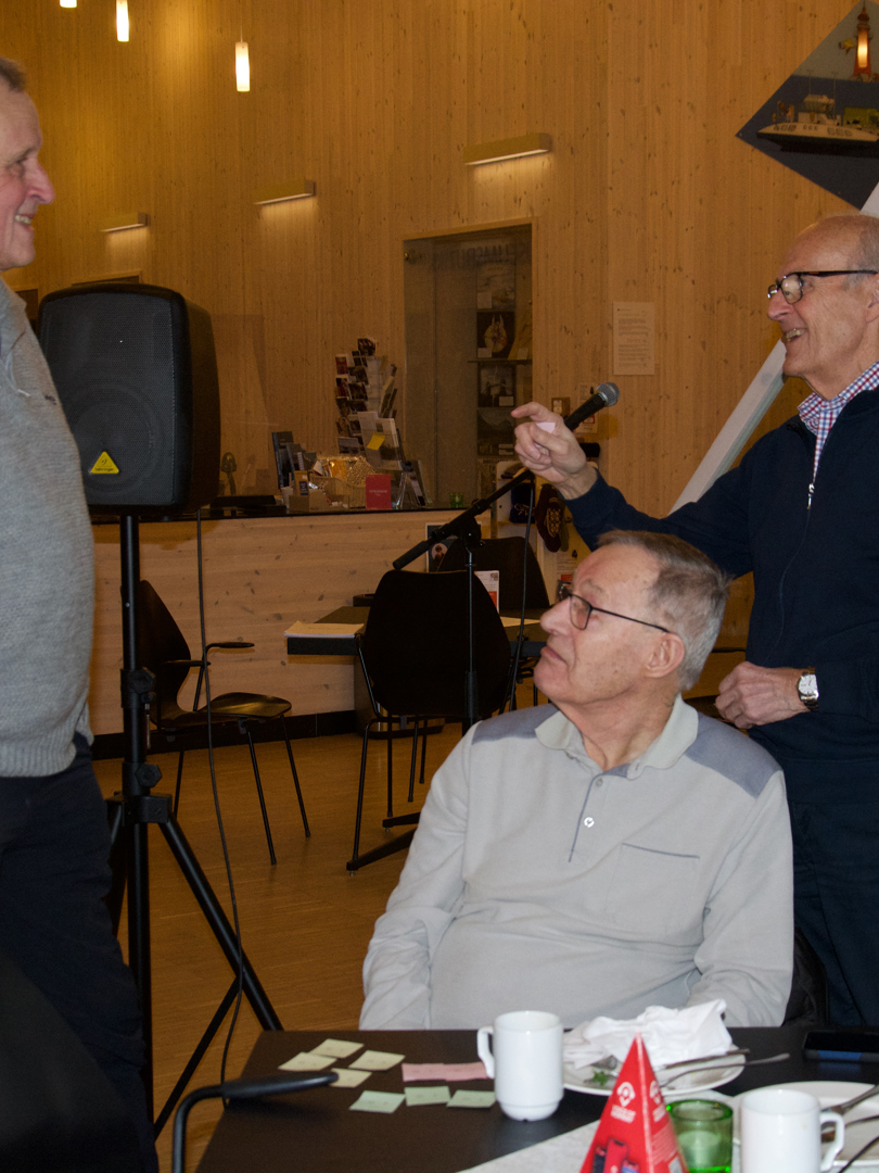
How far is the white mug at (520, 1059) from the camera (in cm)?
199.9
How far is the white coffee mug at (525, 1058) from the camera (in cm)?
199.9
